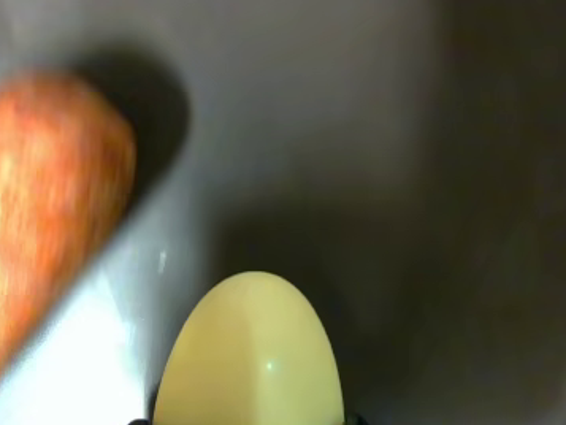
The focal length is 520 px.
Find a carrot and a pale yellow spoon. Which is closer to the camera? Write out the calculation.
Carrot: at (15, 191), depth ≈ 6.3 cm
Pale yellow spoon: at (248, 405), depth ≈ 8.6 cm
Comparison: 6.3 < 8.6
Answer: carrot
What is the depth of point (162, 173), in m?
0.09
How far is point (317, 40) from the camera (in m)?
0.08
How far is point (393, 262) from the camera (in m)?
0.09
